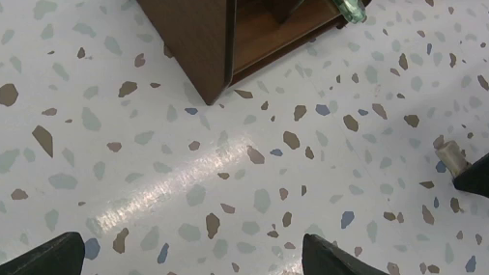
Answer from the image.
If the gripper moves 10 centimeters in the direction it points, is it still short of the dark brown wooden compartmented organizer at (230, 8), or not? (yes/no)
yes
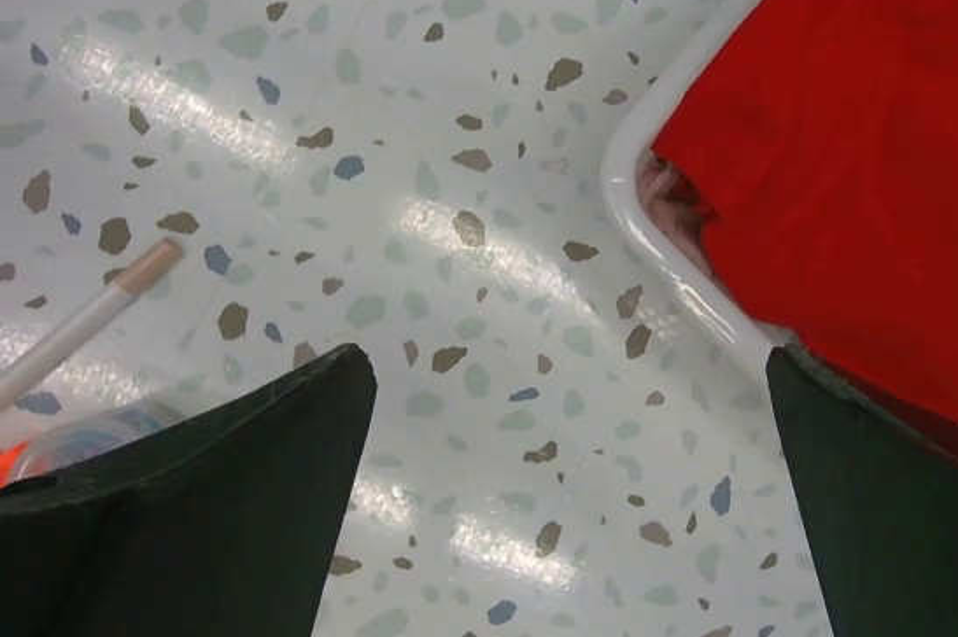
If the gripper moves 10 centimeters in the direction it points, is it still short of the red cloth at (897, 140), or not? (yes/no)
yes
